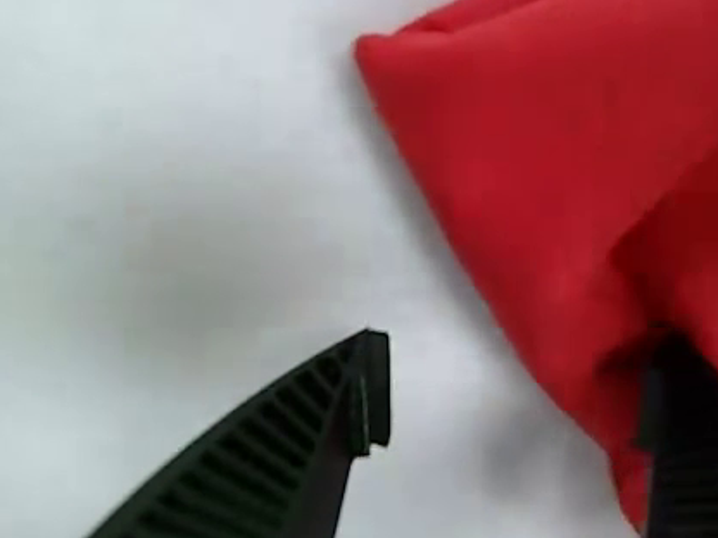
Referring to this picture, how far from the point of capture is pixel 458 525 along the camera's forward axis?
171 millimetres

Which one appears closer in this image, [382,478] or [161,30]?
[161,30]

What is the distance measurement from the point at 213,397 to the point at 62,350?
28 millimetres

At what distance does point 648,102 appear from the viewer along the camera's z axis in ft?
0.36

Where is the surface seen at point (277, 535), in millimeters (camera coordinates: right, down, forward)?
(-9, 30, 90)

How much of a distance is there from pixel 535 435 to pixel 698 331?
43 mm

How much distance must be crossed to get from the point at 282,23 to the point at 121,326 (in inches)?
2.52

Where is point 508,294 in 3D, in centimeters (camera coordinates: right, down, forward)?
(2.5, 0.4, 12.7)

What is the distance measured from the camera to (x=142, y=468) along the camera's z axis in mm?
165

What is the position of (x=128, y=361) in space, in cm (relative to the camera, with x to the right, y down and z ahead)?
(-4.3, 1.7, 15.1)

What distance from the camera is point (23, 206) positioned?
0.14 meters

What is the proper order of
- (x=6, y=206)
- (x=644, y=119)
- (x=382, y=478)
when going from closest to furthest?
(x=644, y=119) < (x=6, y=206) < (x=382, y=478)

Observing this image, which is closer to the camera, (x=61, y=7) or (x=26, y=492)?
(x=61, y=7)

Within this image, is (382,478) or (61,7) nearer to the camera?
(61,7)

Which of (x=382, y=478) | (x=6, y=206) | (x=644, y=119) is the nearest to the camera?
(x=644, y=119)

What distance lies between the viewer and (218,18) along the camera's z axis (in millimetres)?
117

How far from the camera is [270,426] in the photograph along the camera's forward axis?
0.353 feet

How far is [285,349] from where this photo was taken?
148 millimetres

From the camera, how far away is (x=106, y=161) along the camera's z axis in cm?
13.0

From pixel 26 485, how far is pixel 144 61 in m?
0.10

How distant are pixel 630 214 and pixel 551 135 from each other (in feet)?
0.07

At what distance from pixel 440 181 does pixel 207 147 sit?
38 mm

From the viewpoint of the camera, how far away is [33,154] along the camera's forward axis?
13.0 cm
